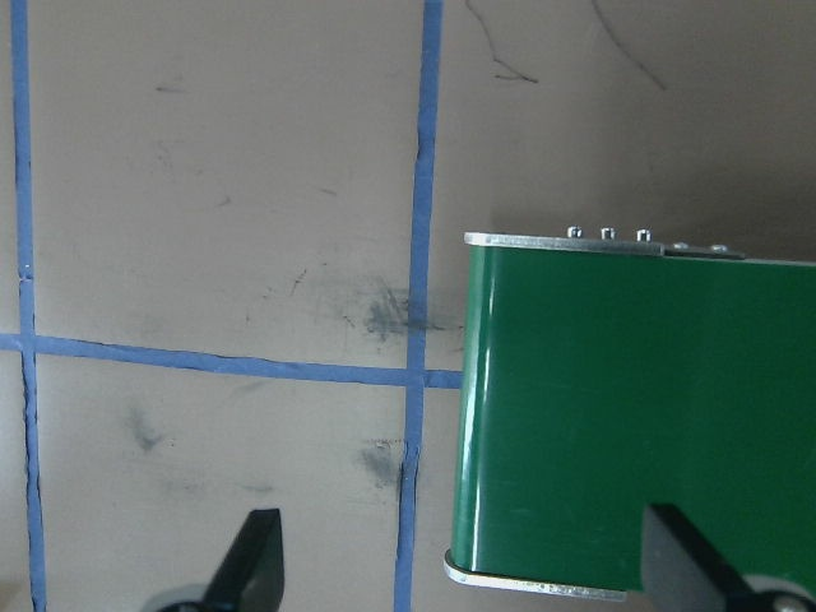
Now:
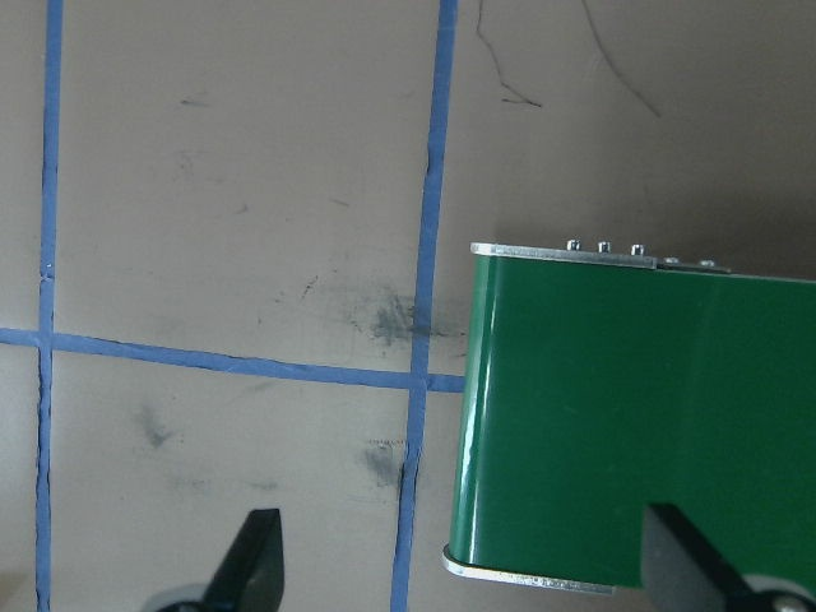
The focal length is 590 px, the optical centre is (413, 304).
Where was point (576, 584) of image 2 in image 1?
[585, 590]
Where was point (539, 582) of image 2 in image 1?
[546, 588]
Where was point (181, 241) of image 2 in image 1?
[163, 237]
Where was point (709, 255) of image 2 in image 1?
[720, 239]
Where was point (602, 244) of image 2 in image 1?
[605, 230]
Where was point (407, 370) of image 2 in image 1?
[403, 366]
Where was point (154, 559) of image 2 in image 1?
[150, 565]
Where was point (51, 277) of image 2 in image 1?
[30, 277]
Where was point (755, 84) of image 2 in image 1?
[767, 51]
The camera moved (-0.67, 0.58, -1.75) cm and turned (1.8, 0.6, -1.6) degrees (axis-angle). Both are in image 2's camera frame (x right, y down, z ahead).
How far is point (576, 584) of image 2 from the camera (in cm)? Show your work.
Match in image 1: (585, 590)
Lens distortion: small
With the camera's turn undone = (585, 590) rotated by (-1.8, -0.6, 1.6) degrees = (573, 617)
Disparity in y = 617 - 584 = 33 px
Pixels from centre = 617 - 304 = 313 px
Depth = (focal length × move down - pixels from centre × move ahead) / disparity = (590 × 0.58 - 313 × (-1.75)) / 33 = (342.2 - (-547.75)) / 33 = 889.95 / 33 = 27.0 cm
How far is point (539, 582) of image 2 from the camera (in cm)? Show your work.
Match in image 1: (546, 588)
Lens distortion: small
With the camera's turn undone = (546, 588) rotated by (-1.8, -0.6, 1.6) degrees = (533, 614)
Disparity in y = 614 - 582 = 32 px
Pixels from centre = 614 - 304 = 310 px
Depth = (focal length × move down - pixels from centre × move ahead) / disparity = (590 × 0.58 - 310 × (-1.75)) / 32 = (342.2 - (-542.5)) / 32 = 884.7 / 32 = 27.6 cm
